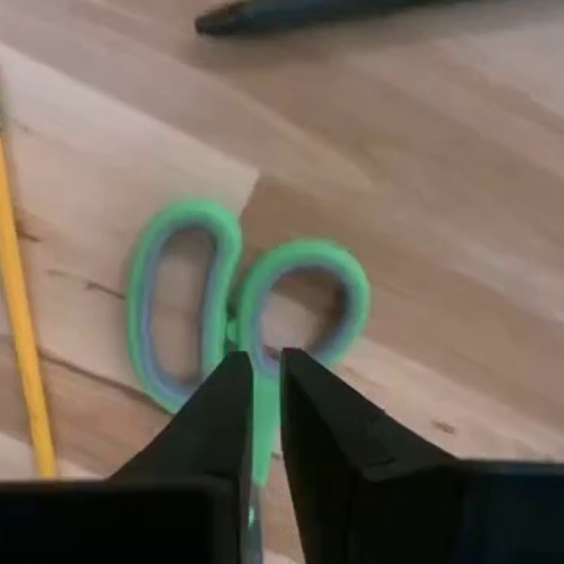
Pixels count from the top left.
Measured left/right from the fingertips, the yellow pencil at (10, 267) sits 8 centimeters left.
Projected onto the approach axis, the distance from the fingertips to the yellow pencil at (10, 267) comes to 6 centimeters.
